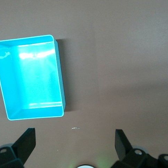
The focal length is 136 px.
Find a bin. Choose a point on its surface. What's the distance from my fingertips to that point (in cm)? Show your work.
Where the fingertips would meet: pixel (75, 136), depth ~ 16.4 cm
Bin: pixel (0, 70), depth ~ 54.9 cm
Forward = object depth - fingertip depth = 54.9 - 16.4 = 38.5 cm
Right of the fingertips ~ -33.0 cm
Down from the fingertips ~ -12.5 cm
Distance = sqrt(forward**2 + right**2 + down**2) = sqrt(38.5**2 + (-33.0)**2 + (-12.5)**2) = 52.2 cm
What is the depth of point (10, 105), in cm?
58.4
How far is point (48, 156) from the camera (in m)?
0.710
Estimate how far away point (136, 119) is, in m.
0.652
